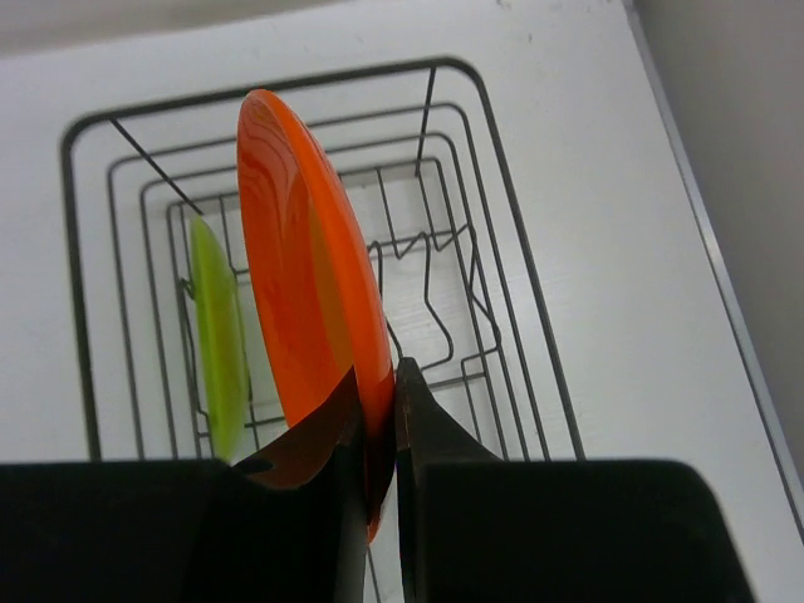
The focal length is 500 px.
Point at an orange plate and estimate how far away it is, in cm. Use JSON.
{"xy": [319, 307], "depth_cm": 18.8}
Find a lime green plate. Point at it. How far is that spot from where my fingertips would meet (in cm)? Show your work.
Where the fingertips would meet: pixel (387, 369), depth ≈ 14.9 cm
Lime green plate: pixel (221, 344), depth ≈ 23.6 cm
Forward = object depth - fingertip depth = 23.6 - 14.9 = 8.7 cm
Right of the fingertips ≈ -8.2 cm
Down from the fingertips ≈ 0.0 cm
Total distance = √(forward² + right² + down²) = √(8.7² + (-8.2)² + 0.0²) = 12.0 cm
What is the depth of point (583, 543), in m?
0.03
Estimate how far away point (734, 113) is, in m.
0.42
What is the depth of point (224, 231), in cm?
38.6
